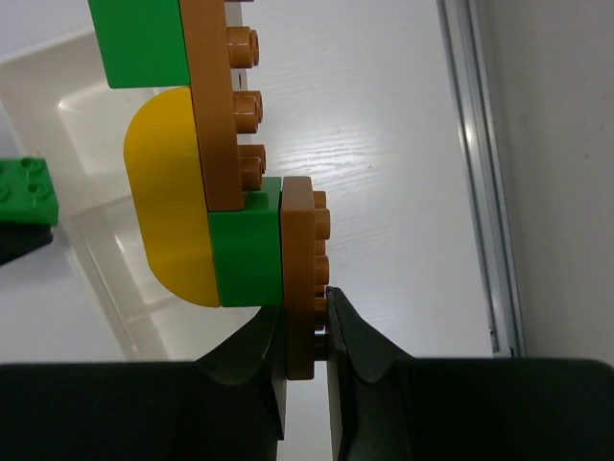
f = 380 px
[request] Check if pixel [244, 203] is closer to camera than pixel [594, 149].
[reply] yes
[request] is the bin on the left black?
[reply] no, it's white
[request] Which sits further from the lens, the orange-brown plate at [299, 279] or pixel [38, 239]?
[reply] pixel [38, 239]
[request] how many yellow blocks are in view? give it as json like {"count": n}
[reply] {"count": 1}
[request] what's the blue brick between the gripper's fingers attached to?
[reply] that brick is brown, not blue; it's attached to a green block
